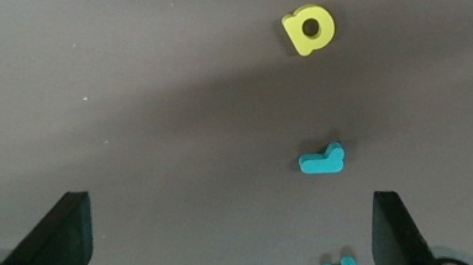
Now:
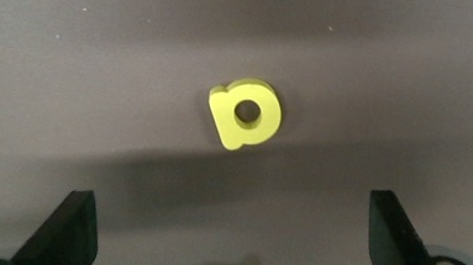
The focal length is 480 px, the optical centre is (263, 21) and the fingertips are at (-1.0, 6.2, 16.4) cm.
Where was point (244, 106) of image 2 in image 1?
[308, 24]
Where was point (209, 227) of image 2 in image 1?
[299, 114]
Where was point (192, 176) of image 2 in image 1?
[280, 81]
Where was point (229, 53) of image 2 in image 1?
out of view
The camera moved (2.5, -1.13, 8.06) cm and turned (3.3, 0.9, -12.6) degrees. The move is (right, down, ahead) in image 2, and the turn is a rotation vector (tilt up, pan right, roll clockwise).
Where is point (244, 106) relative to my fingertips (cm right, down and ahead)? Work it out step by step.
Same point in image 1: (308, 24)
Lens distortion: small
With the camera's turn undone = (308, 24) rotated by (-3.3, -0.9, 12.6) degrees = (296, 60)
Shift in x = 296 - 244 = 52 px
Pixels from centre = 296 - 263 = 33 px
Depth = (focal length * move right - pixels from centre * move ahead) / shift = (480 * 2.5 - 33 * 8.06) / 52 = (1200 - 265.98) / 52 = 934.02 / 52 = 18.0 cm
Right of the camera = (x - centre x) * depth / focal length = (244 - 263) * 18.0 / 480 = -0.7 cm
Down from the camera = (y - centre y) * depth / focal length = (106 - 21) * 18.0 / 480 = 3.2 cm
Offset = (right, down, depth) - fingertips = (-0.7, 3.2, 18.0) - (-1.0, 6.2, 16.4) = (0.3, -3.0, 1.6) cm
Between the fingers? no
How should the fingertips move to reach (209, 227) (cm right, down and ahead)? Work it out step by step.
Same point in image 1: (299, 114)
Lens distortion: small
With the camera's turn undone = (299, 114) rotated by (-3.3, -0.9, 12.6) degrees = (267, 148)
Shift in y = 148 - 227 = -79 px
Pixels from centre = 148 - 21 = 127 px
Depth = (focal length * move down - pixels from centre * move ahead) / shift = (480 * (-1.13) - 127 * 8.06) / (-79) = (-542.4 - 1023.62) / (-79) = -1566.02 / (-79) = 19.8 cm
Right of the camera = (x - centre x) * depth / focal length = (209 - 263) * 19.8 / 480 = -2.2 cm
Down from the camera = (y - centre y) * depth / focal length = (227 - 21) * 19.8 / 480 = 8.5 cm
Offset = (right, down, depth) - fingertips = (-2.2, 8.5, 19.8) - (-1.0, 6.2, 16.4) = (-1.2, 2.3, 3.4) cm
Between the fingers? no
